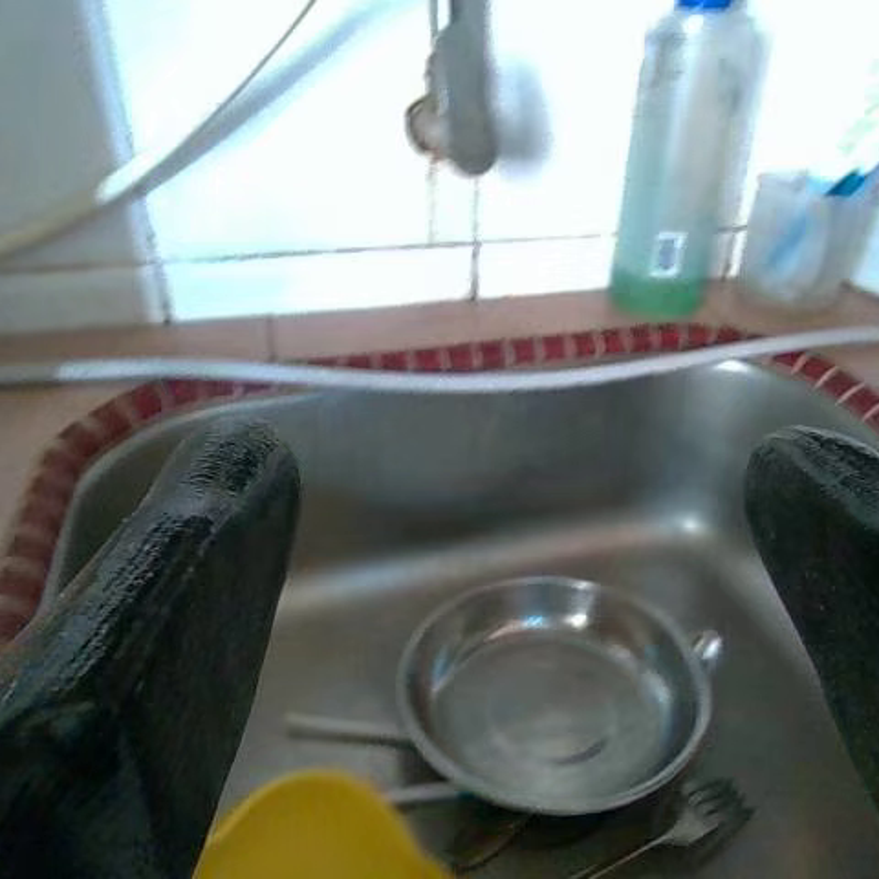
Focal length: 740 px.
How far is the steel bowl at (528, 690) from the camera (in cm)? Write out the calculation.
True size ≈ 16.4 cm
Endpoints: (400, 665), (705, 726)
Size in the image = √((705 − 400)² + (726 − 665)²) = 311 px
Distance = focal length × true size ÷ size in the image = 740 × 16.4 ÷ 311 = 39.0 cm
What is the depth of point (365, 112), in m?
0.42
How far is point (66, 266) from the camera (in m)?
0.41
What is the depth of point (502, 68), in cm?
42.8
